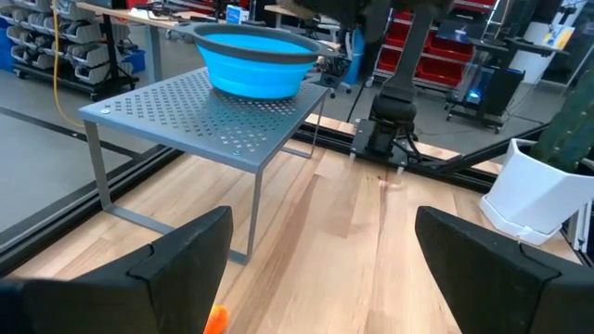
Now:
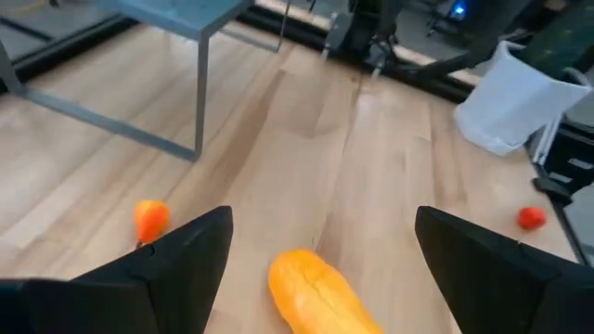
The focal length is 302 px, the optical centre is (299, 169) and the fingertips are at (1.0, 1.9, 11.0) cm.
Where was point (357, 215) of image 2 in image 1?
[396, 311]
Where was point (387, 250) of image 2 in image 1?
out of view
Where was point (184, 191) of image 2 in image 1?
[237, 294]
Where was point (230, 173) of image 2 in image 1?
[276, 275]
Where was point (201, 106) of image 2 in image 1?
[255, 219]
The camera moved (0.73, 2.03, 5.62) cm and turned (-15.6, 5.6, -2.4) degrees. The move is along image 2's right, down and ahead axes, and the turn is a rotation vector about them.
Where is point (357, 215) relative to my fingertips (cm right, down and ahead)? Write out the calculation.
Same point in image 1: (396, 311)
Lens distortion: small
Without the rotation = (396, 311) rotated by (15.6, -5.6, 2.4) degrees = (354, 221)
Disparity in y = 221 − 215 = 6 px, too small to triangulate
Depth ≈ 34.4 cm
Right of the camera = (x − centre x) × depth ÷ focal length = (357 − 299) × 34.4 ÷ 302 = 6.6 cm
Down from the camera = (y − centre y) × depth ÷ focal length = (215 − 169) × 34.4 ÷ 302 = 5.2 cm
Offset = (right, down, depth) − fingertips = (6.6, 5.2, 34.4) − (1.0, 1.9, 11.0) = (5.6, 3.3, 23.4) cm
Would closing now pinch that exact spot? no
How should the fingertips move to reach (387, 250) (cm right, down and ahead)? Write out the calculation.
Same point in image 1: out of view, so can't triangulate
Depth ≈ 32.3 cm
Right of the camera = (x − centre x) × depth ÷ focal length = (387 − 299) × 32.3 ÷ 302 = 9.4 cm
Down from the camera = (y − centre y) × depth ÷ focal length = (250 − 169) × 32.3 ÷ 302 = 8.7 cm
Offset = (right, down, depth) − fingertips = (9.4, 8.7, 32.3) − (1.0, 1.9, 11.0) = (8.4, 6.8, 21.3) cm
Would closing now pinch that exact spot? no
